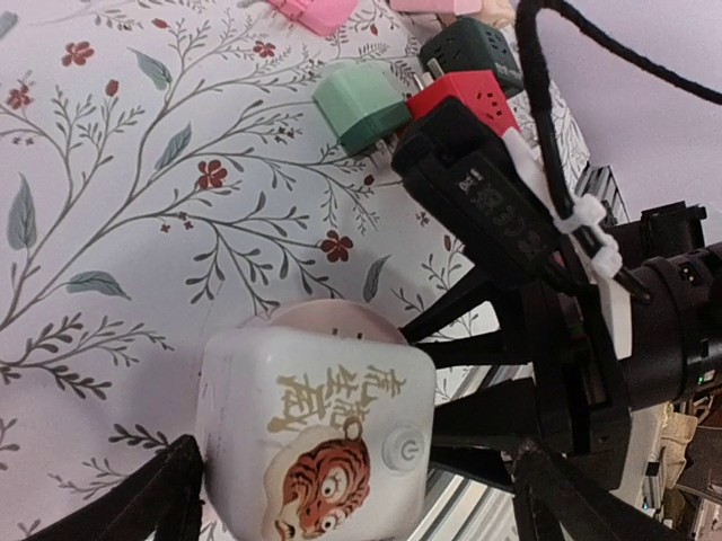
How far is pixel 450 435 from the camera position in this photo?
11.8 cm

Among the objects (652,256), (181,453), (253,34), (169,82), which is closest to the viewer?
(181,453)

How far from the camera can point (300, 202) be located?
0.629 feet

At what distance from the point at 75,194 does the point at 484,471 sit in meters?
0.202

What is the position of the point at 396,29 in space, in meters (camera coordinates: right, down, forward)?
(0.031, -0.189, 0.268)

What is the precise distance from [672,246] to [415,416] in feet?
1.275

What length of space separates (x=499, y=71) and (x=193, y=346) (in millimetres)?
252

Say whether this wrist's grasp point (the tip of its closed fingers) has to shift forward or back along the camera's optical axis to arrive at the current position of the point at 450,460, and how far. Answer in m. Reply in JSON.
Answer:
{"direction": "forward", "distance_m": 0.047}

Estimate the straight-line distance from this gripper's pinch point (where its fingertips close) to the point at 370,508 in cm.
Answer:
1.3

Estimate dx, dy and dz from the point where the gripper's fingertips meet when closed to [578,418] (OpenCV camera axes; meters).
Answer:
(0.069, -0.004, 0.009)

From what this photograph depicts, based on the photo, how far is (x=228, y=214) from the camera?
6.63 inches

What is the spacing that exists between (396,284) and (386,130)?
0.087 m

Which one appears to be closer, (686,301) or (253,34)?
(686,301)

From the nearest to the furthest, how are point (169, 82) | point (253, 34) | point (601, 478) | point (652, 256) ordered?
point (601, 478) → point (169, 82) → point (253, 34) → point (652, 256)

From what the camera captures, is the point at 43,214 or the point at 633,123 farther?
the point at 633,123

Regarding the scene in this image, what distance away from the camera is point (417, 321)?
182 millimetres

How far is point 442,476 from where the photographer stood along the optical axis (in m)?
0.216

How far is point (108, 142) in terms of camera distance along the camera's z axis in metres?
0.139

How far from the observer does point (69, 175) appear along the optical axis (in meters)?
0.127

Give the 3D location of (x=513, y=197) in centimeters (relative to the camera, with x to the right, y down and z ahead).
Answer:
(3.9, -1.7, 8.9)

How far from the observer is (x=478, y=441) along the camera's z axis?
109 mm

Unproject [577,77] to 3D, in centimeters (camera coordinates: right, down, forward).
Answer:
(33.7, -28.9, 47.7)

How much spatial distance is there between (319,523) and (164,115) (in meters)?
0.174

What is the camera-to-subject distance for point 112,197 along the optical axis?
138mm

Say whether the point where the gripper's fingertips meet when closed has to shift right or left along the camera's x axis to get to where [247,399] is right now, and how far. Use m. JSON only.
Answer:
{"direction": "left", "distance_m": 0.024}

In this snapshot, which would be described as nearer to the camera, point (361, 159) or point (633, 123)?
point (361, 159)

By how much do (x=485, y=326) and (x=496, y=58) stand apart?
0.193 meters
